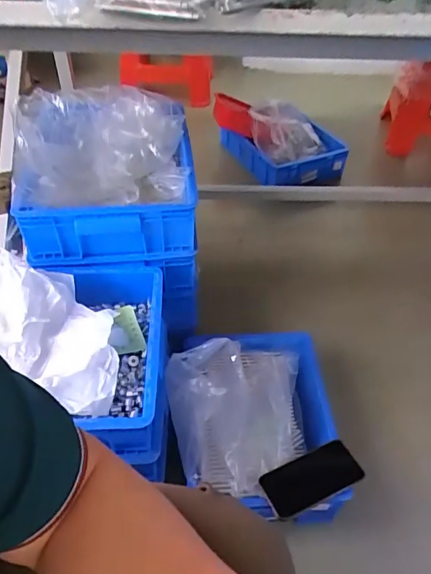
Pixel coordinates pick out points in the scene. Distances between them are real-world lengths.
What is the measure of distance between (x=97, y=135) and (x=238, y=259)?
61.9 cm

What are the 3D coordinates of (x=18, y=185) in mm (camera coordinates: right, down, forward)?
(-302, -156, 699)

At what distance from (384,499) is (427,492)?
81 millimetres

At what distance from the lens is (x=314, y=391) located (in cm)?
86.8

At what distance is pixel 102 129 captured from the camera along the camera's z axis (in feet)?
2.773

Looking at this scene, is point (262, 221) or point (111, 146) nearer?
point (111, 146)

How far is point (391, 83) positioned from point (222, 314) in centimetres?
130.3

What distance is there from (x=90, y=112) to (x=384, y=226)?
885mm

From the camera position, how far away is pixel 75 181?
2.621ft

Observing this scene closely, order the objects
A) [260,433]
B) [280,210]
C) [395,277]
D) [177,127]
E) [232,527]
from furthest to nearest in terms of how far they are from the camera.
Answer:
[395,277] > [280,210] > [177,127] > [260,433] > [232,527]

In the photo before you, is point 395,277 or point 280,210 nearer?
point 280,210

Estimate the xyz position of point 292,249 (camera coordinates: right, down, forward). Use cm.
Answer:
(23.2, -11.2, 136.5)

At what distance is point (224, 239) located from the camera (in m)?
1.339

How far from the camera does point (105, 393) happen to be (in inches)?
23.84

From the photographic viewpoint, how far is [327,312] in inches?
58.06

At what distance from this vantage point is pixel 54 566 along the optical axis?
0.313 meters

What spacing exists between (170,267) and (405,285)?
90.6 cm

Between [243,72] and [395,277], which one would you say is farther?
[243,72]

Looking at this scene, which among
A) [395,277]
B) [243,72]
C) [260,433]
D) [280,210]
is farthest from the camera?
[243,72]

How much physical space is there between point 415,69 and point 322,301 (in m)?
0.940

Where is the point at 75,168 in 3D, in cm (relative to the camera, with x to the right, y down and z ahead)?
(-25.5, -21.6, 82.7)

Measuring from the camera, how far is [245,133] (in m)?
1.500

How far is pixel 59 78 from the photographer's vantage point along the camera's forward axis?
114.1 centimetres
